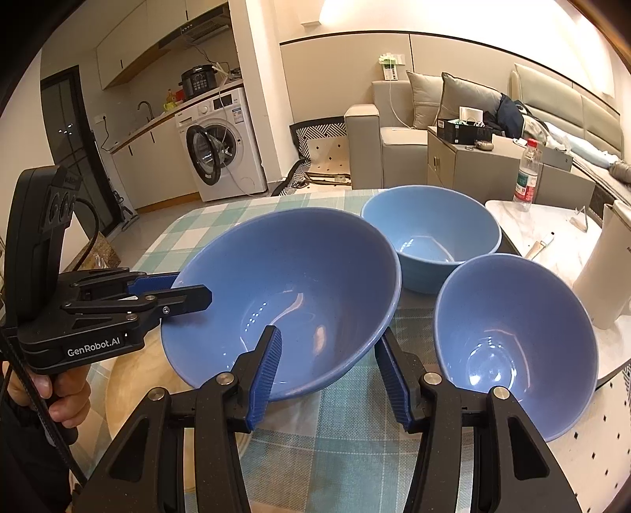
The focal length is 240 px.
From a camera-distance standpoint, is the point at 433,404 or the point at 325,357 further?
the point at 325,357

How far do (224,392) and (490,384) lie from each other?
8.74 inches

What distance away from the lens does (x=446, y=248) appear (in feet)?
1.00

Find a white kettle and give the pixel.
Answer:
[603, 272]

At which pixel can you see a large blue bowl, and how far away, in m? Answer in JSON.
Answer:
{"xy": [292, 283], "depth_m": 0.223}

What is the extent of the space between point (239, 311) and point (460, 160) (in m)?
0.75

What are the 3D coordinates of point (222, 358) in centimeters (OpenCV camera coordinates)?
(-7.8, 6.4, 16.0)

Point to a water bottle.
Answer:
(527, 177)

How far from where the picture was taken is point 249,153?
149.2cm

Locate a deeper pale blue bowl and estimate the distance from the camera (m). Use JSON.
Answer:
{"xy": [430, 232], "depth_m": 0.319}

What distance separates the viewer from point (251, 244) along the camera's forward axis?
0.21 m

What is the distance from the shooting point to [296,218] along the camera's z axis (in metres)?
0.21

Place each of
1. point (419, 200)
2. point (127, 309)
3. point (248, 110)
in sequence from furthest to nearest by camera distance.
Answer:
point (248, 110)
point (419, 200)
point (127, 309)

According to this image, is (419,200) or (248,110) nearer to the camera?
(419,200)

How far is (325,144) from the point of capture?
1893mm

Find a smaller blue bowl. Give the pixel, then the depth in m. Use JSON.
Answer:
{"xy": [517, 339], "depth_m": 0.181}

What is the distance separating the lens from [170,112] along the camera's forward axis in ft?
4.30

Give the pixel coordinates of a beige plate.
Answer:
(130, 379)

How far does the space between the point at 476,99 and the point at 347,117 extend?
2.736 feet

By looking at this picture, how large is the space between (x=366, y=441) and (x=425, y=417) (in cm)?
14.6

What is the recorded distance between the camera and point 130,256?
1.46m

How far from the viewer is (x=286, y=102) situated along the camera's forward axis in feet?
5.24

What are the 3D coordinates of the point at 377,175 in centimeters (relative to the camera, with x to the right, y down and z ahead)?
(29.2, -57.1, 130.3)
